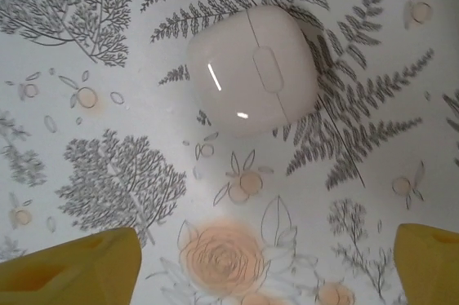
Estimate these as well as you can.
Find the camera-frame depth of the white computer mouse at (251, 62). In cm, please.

approximately 11.3 cm

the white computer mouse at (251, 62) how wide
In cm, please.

approximately 4.5 cm

